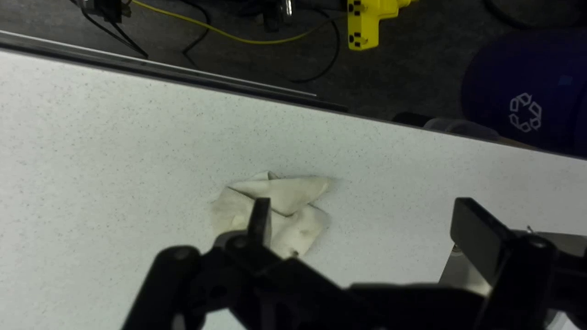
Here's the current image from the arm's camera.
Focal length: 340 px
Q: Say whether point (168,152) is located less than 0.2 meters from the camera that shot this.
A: no
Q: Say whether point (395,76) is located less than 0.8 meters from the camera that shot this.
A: no
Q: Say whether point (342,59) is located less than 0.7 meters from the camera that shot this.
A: no
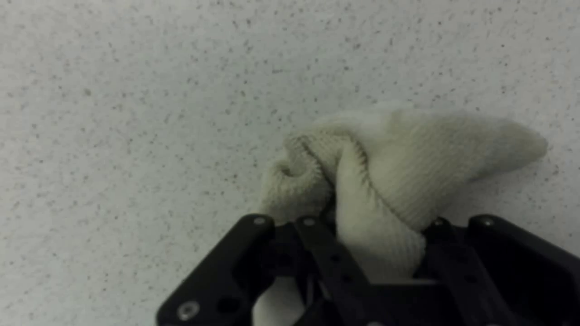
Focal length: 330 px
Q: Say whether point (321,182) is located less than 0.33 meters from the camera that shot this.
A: yes
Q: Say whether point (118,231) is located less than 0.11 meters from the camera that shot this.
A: no
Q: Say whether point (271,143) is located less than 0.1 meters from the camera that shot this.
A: no
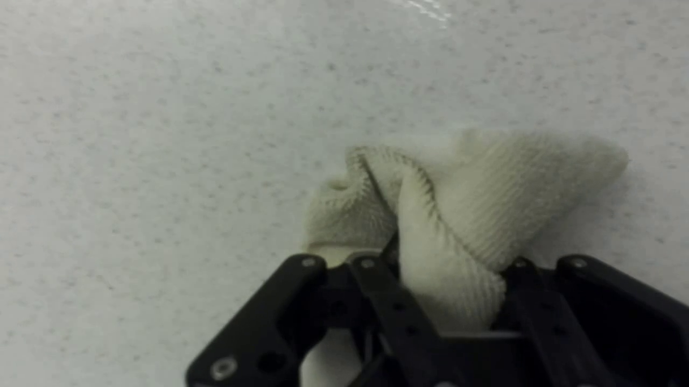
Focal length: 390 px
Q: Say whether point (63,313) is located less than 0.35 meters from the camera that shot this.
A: yes
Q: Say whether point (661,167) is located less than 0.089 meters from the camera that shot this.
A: no
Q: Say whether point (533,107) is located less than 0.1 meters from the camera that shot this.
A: no
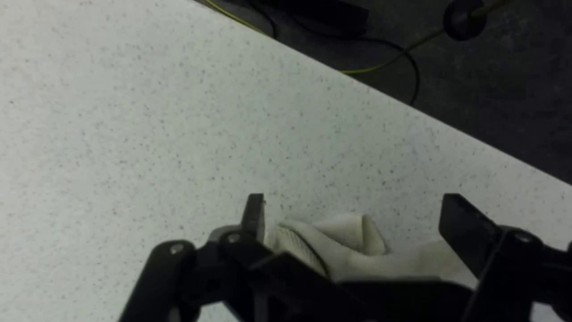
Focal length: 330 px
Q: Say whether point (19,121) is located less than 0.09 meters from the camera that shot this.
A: no
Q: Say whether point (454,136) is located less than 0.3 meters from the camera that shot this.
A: yes
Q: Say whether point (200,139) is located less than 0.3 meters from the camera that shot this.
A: yes
